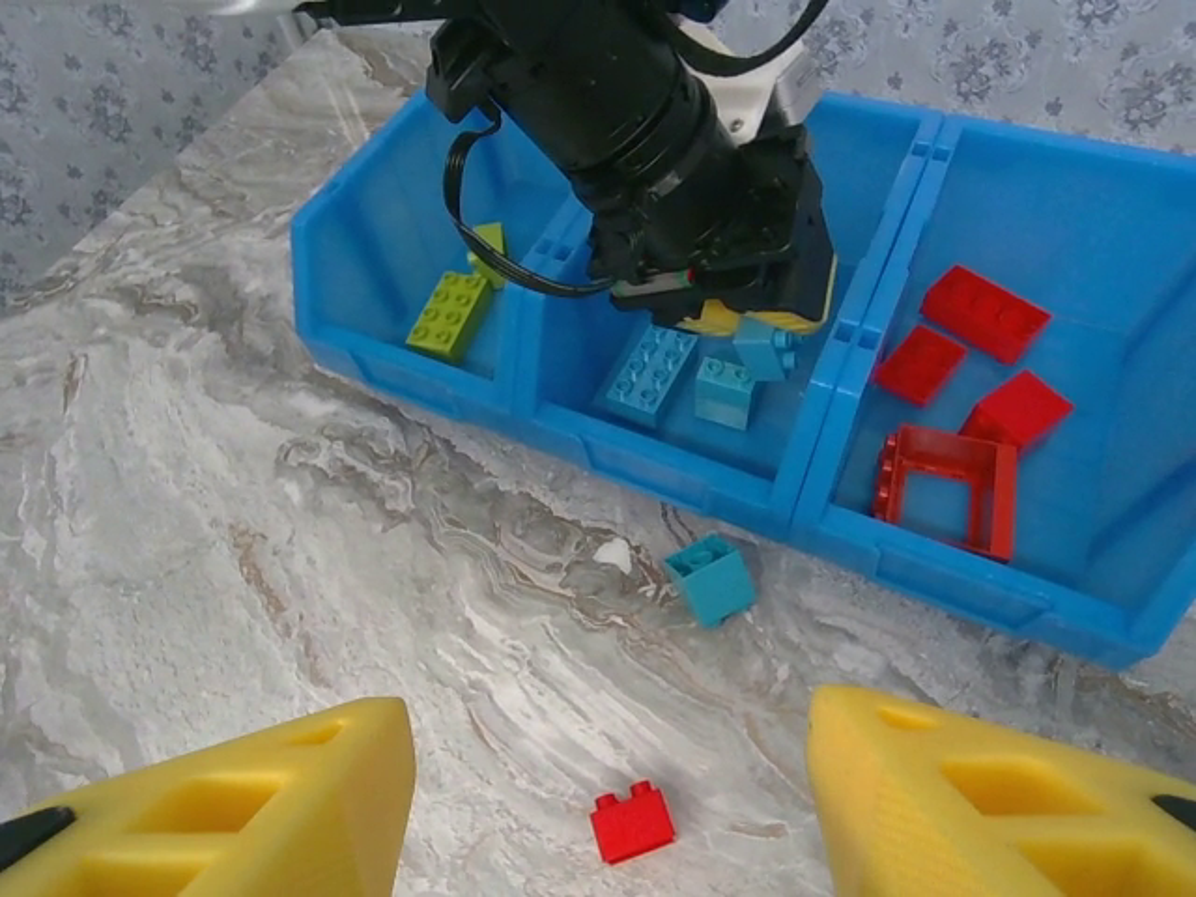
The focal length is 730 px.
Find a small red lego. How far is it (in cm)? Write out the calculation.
Position in the image: (634, 819)
Edges: (595, 833), (667, 809)
Span in the image = √((667 - 595)² + (833 - 809)²) = 76 px
Actual span ≈ 3.1 cm
Depth = focal length × actual span / span in the image = 730 × 3.1 / 76 = 29.8 cm
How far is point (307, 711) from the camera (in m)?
0.368
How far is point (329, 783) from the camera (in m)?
0.069
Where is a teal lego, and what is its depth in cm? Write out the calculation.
Position in the image: (711, 578)
Edges: (693, 542), (733, 614)
Span in the image = √((733 - 693)² + (614 - 542)²) = 82 px
Actual span ≈ 4.3 cm
Depth = focal length × actual span / span in the image = 730 × 4.3 / 82 = 38.3 cm
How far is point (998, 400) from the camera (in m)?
0.382
